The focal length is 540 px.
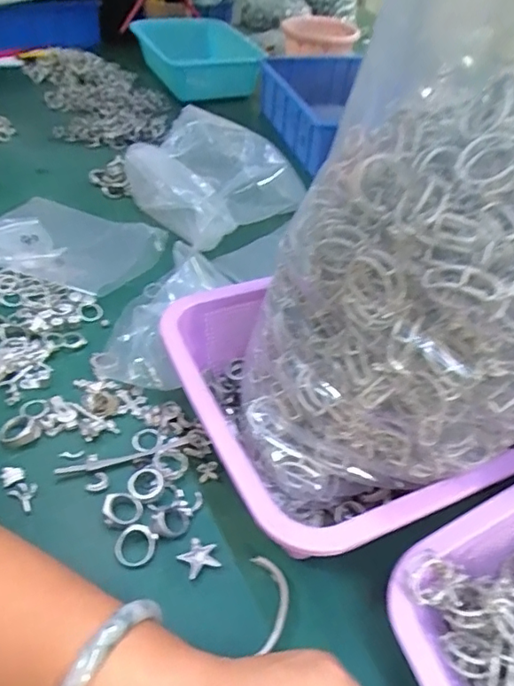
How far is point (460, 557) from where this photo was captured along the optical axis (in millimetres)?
297

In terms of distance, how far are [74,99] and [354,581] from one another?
86.2 centimetres

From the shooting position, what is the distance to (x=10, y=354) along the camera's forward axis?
44.5 cm

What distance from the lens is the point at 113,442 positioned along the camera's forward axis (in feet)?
1.33

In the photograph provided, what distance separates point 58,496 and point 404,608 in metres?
0.23

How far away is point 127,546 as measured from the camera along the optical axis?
1.118 feet

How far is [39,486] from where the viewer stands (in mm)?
367

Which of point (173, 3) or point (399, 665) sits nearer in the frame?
point (399, 665)

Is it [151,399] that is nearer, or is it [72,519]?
[72,519]

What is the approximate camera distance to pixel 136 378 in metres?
0.44

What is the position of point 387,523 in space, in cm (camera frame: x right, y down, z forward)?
(7.0, 9.6, 28.6)

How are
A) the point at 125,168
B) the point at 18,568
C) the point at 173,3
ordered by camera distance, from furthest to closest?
1. the point at 173,3
2. the point at 125,168
3. the point at 18,568

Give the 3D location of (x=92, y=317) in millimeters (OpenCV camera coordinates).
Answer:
(-155, -24, 507)

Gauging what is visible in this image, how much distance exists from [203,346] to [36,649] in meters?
0.23

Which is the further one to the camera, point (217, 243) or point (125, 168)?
point (125, 168)

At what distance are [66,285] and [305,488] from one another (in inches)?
12.47

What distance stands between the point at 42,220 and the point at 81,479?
35.4cm

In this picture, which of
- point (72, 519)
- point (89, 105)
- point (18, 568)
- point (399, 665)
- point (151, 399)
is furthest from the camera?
point (89, 105)

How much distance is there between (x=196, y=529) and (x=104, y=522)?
0.06m

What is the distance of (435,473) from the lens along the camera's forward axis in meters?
0.31

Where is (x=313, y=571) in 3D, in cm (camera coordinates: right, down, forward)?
(3.6, 14.6, 34.2)

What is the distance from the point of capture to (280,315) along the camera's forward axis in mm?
322

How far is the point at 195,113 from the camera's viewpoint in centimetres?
65.0
